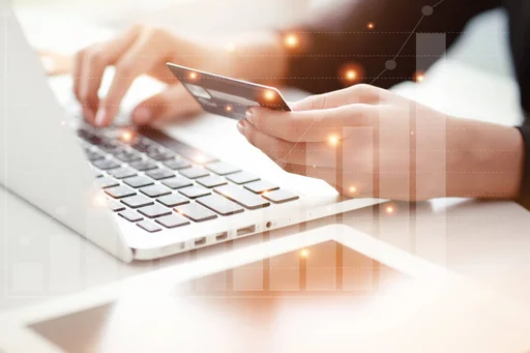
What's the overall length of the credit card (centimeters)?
8.1 centimetres.

